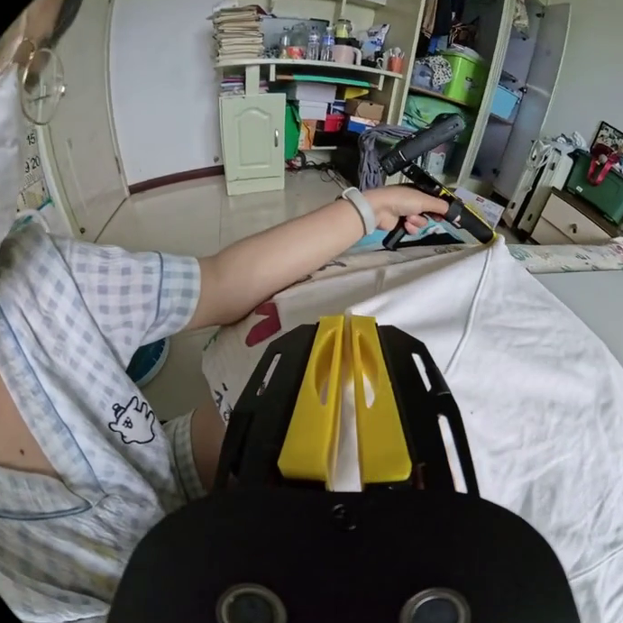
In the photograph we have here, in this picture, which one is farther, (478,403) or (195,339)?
(195,339)

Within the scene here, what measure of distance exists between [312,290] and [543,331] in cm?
28.6

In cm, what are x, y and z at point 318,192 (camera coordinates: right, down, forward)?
(3.5, -90.0, 182.8)

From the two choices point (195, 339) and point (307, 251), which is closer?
point (307, 251)

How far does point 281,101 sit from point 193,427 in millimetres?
1858

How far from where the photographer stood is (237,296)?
0.27 meters

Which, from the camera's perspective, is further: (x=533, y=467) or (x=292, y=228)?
(x=292, y=228)

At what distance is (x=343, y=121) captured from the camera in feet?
5.72

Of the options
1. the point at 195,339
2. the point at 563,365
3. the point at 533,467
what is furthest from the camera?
the point at 195,339

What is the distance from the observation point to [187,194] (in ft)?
6.27

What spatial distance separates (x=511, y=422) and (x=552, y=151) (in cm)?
209.8

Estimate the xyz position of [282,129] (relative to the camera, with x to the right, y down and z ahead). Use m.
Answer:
(-0.237, -1.246, 1.519)

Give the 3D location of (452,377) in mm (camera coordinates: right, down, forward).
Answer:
(123, 58, 197)

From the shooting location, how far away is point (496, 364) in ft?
0.65

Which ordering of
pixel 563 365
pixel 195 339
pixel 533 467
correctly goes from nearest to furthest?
pixel 533 467 → pixel 563 365 → pixel 195 339

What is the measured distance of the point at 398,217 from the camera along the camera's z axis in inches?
12.44

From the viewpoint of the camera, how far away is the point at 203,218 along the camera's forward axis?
1.60 m

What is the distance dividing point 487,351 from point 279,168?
6.316ft

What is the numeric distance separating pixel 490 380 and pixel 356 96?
7.646ft

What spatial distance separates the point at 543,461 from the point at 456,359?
129mm

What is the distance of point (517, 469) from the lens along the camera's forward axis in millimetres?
143

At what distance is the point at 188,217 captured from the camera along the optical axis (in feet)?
5.35

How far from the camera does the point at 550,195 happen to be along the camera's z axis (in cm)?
113.6
